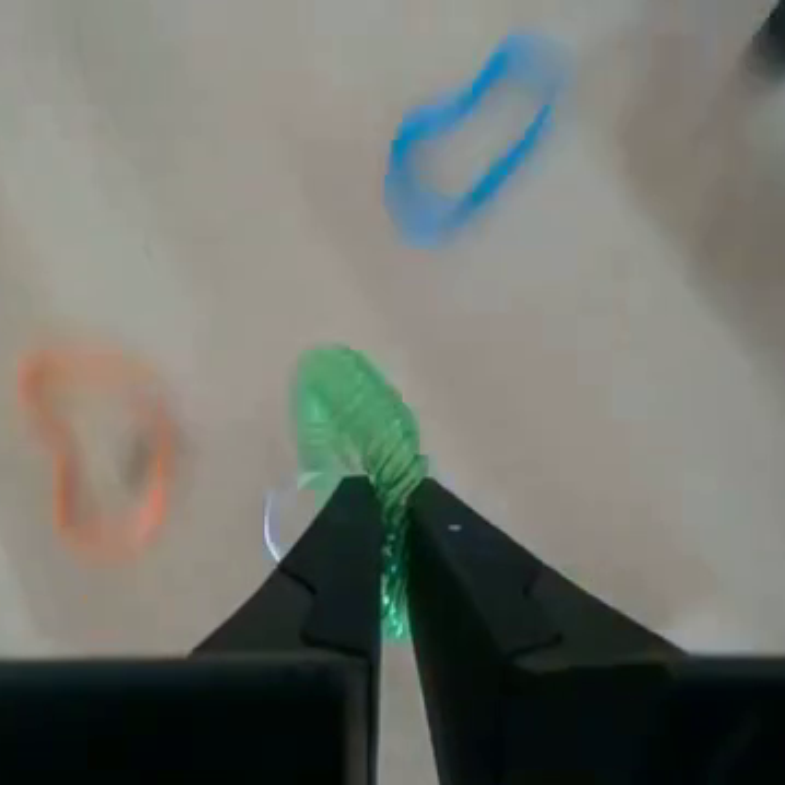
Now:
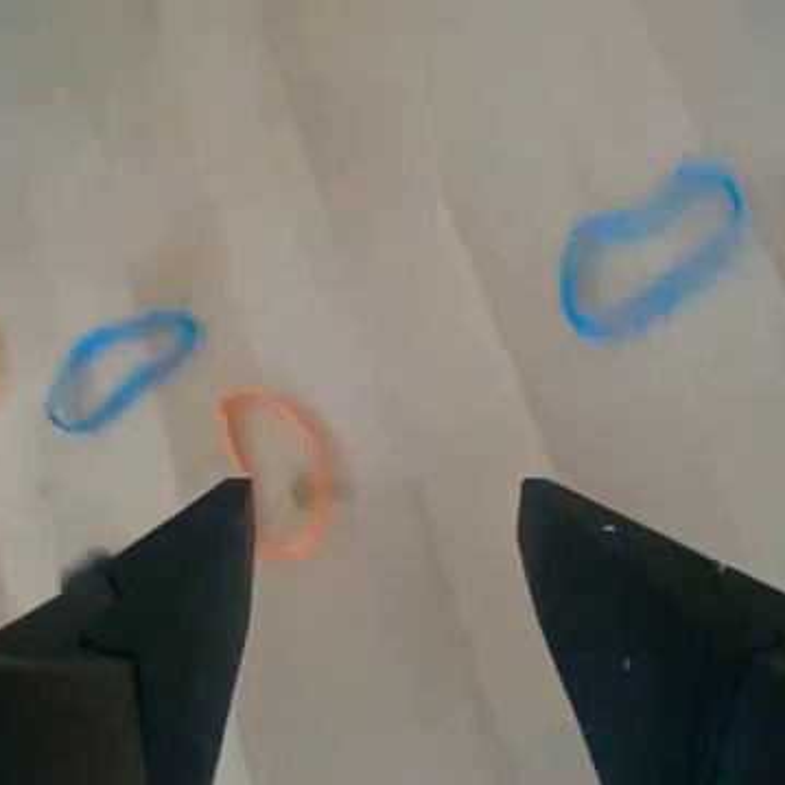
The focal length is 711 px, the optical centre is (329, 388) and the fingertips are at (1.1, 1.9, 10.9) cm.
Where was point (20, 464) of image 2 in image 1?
out of view
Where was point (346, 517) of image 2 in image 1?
[192, 474]
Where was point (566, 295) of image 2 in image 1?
[398, 197]
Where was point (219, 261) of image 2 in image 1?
out of view
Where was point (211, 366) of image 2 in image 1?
[0, 334]
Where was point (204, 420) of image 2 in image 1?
out of view
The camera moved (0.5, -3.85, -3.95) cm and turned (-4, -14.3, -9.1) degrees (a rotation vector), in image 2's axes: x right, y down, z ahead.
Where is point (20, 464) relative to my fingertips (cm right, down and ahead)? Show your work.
Match in image 1: out of view, so can't triangulate
Depth by eye ~ 31.9 cm
Right of the camera = (x - centre x) * depth / focal length = (20 - 329) * 31.9 / 711 = -13.9 cm
Down from the camera = (y - centre y) * depth / focal length = (464 - 388) * 31.9 / 711 = 3.4 cm
Offset = (right, down, depth) - fingertips = (-13.9, 3.4, 31.9) - (1.1, 1.9, 10.9) = (-15.0, 1.5, 21.0) cm
Between the fingers? no
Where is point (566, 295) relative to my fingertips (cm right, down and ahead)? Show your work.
Match in image 1: (398, 197)
Lens distortion: small
Without the rotation = (398, 197) rotated by (4, 14.3, 9.1) degrees = (626, 158)
Shift in y = 158 - 295 = -137 px
Pixels from centre = 158 - 388 = -230 px
Depth = (focal length * move down - pixels from centre * move ahead) / shift = (711 * (-3.85) - (-230) * (-3.95)) / (-137) = (-2737.35 - 908.5) / (-137) = -3645.85 / (-137) = 26.6 cm
Right of the camera = (x - centre x) * depth / focal length = (566 - 329) * 26.6 / 711 = 8.9 cm
Down from the camera = (y - centre y) * depth / focal length = (295 - 388) * 26.6 / 711 = -3.5 cm
Offset = (right, down, depth) - fingertips = (8.9, -3.5, 26.6) - (1.1, 1.9, 10.9) = (7.8, -5.4, 15.7) cm
Between the fingers? no
